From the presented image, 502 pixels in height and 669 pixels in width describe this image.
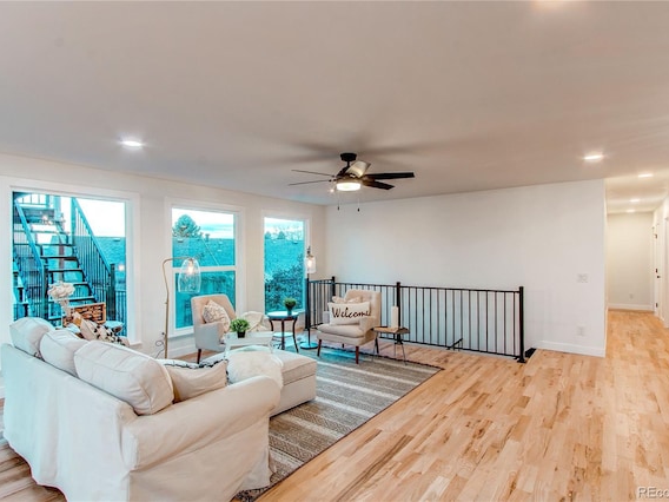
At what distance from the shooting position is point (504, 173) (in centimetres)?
490

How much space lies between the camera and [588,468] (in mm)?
2557

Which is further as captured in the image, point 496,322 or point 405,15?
point 496,322

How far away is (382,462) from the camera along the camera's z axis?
2.65m

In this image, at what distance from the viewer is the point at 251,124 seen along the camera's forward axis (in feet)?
9.90

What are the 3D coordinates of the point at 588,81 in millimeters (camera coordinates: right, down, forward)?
(1525, -1015, 2252)

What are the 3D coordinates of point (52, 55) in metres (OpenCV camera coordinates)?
(-1.47, -1.02, 1.98)

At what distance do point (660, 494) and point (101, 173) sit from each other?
5882 mm

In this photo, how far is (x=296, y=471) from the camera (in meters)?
2.55

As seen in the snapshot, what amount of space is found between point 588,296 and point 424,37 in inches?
198

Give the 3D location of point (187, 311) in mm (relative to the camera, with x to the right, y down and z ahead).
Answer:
(-2196, 909, 5659)

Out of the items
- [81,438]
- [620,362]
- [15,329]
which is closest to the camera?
[81,438]

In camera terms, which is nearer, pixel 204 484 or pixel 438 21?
pixel 438 21

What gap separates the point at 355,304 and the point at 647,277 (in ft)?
26.4

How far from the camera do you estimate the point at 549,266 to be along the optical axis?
5635mm

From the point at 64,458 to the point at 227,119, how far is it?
246cm

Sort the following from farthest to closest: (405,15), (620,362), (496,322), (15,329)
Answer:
(496,322) > (620,362) > (15,329) > (405,15)

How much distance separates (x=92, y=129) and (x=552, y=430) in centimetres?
453

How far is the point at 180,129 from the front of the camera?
123 inches

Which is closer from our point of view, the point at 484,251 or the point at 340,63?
the point at 340,63

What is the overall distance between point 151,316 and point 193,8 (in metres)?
4.39

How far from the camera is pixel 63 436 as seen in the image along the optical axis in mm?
2204

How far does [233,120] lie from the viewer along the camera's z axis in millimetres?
2943
